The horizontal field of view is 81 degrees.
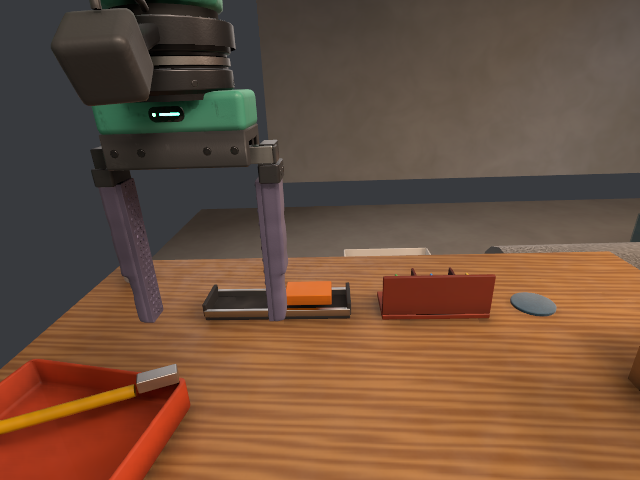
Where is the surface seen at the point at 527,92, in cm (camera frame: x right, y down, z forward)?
(243.5, -173.1, 442.0)

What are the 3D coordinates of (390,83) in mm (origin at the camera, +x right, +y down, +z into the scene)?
(828, -1839, 4427)

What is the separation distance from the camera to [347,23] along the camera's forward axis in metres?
4.20

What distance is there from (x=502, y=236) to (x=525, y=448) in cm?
286.1

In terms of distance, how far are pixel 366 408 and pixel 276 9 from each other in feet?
15.16

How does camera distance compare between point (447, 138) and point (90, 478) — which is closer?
point (90, 478)

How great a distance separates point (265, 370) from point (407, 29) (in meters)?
4.55

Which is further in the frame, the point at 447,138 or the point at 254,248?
the point at 447,138

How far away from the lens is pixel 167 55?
180 mm

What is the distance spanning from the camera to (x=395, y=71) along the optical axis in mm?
4375

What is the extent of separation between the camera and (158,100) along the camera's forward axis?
0.19m

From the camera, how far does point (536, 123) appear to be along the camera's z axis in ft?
14.93

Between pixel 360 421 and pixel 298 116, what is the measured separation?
14.659 feet

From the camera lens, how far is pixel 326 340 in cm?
66.2

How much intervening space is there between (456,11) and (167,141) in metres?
4.88

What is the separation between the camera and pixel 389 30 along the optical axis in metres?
4.21

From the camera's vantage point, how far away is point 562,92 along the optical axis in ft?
14.46

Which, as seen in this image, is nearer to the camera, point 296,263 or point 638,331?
point 638,331

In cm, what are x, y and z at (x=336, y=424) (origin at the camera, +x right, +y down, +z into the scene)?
(2.2, 24.5, 50.0)

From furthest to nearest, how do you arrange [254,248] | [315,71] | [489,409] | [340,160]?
[340,160], [315,71], [254,248], [489,409]

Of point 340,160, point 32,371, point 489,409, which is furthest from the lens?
point 340,160

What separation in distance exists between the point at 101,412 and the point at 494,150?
503.0 cm

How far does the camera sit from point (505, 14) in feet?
13.53
